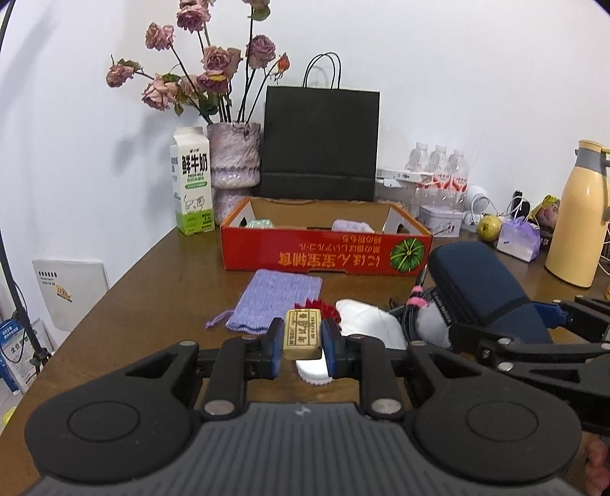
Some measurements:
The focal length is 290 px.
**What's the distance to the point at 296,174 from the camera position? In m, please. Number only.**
0.618

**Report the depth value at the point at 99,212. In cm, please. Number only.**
72.8

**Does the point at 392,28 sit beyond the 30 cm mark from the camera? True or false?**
True.

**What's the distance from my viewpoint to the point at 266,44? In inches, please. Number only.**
17.5

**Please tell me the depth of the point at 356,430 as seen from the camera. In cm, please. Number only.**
5.2

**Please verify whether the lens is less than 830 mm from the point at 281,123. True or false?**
True.

